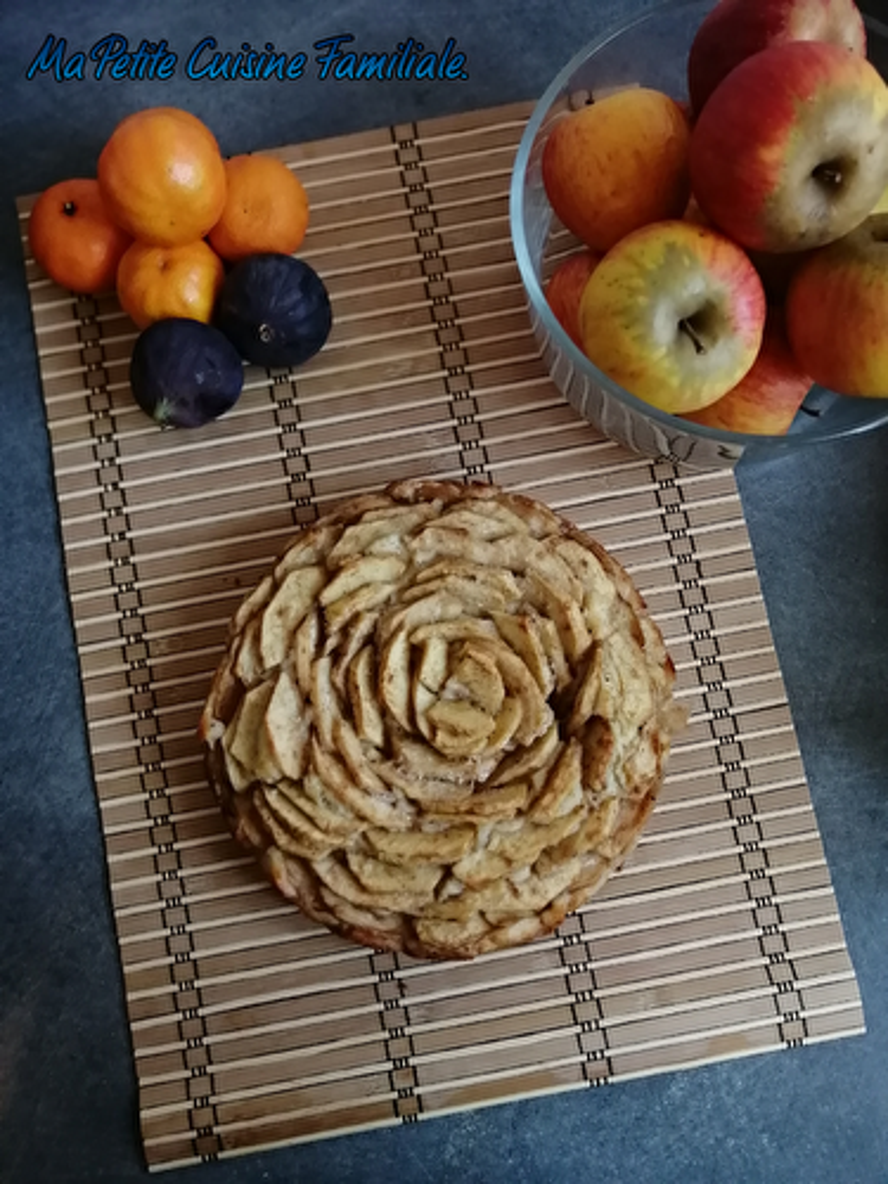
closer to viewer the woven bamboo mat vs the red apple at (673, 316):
red apple
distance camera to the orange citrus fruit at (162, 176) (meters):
0.78
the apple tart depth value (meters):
0.76
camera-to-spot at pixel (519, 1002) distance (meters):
0.80
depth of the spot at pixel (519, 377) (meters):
0.85
